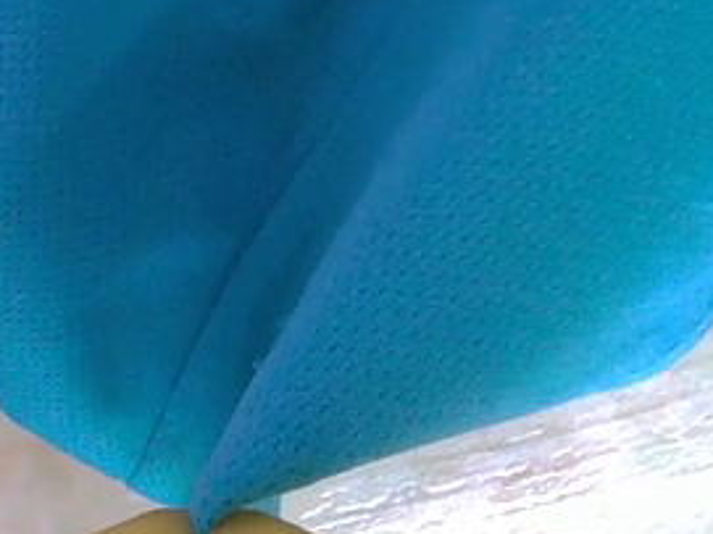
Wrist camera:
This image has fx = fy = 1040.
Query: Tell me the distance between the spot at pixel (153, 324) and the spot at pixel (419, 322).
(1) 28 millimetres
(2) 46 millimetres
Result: (2) 46 millimetres
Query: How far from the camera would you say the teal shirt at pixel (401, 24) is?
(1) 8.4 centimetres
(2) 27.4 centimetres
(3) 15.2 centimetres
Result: (3) 15.2 centimetres
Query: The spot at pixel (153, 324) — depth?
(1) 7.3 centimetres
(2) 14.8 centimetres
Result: (2) 14.8 centimetres
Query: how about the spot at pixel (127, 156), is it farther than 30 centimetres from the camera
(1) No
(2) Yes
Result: (1) No
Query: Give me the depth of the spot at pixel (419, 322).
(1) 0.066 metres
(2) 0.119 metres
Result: (2) 0.119 metres
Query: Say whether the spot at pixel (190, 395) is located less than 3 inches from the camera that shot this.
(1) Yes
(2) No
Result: (2) No
